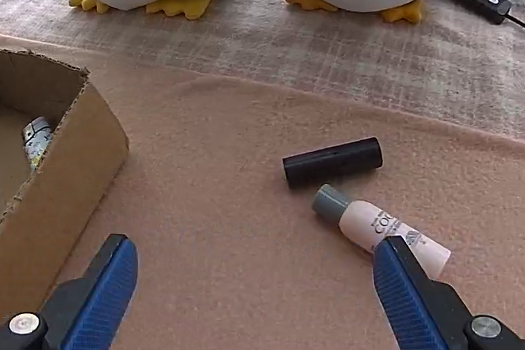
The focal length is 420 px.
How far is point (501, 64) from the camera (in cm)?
24.8
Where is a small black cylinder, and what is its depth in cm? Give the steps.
Pixel: (354, 158)
Edges: (285, 175), (381, 151)
Apparent size = √((381 - 285)² + (175 - 151)²) = 99 px
Actual size ≈ 5.1 cm
Depth = focal length × actual size / apparent size = 420 × 5.1 / 99 = 21.6 cm
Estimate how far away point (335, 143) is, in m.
0.233
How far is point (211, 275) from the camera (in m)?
0.200
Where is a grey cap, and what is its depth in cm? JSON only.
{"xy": [328, 204], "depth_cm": 19.7}
